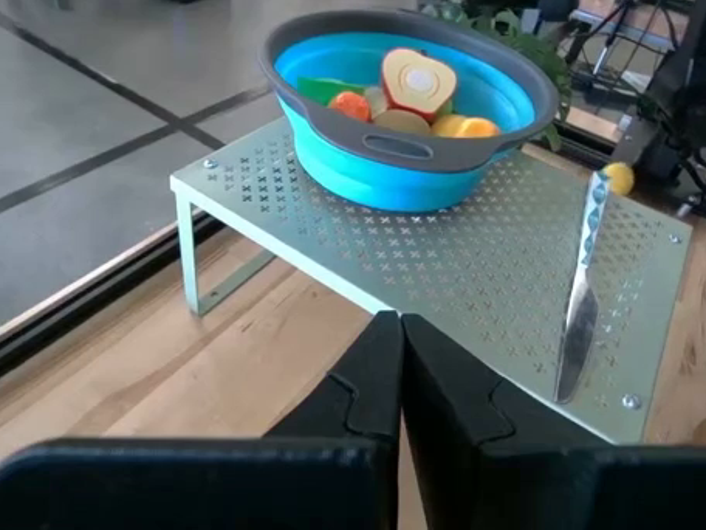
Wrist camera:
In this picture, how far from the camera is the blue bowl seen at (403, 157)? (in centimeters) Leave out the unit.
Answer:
25
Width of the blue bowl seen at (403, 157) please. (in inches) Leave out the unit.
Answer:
6
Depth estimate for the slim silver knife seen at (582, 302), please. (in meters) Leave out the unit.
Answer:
0.30
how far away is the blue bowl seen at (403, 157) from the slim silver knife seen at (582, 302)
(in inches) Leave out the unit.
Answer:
6
